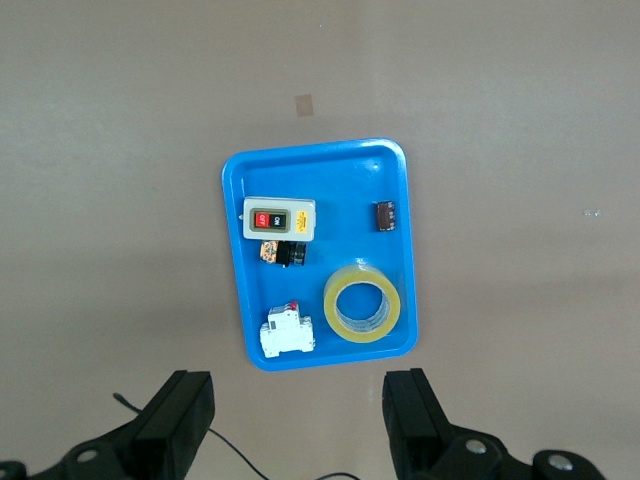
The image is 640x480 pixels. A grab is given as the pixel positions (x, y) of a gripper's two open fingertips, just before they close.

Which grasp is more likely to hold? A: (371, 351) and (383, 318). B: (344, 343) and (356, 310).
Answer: B

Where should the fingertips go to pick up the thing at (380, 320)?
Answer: [[320, 316], [345, 306]]

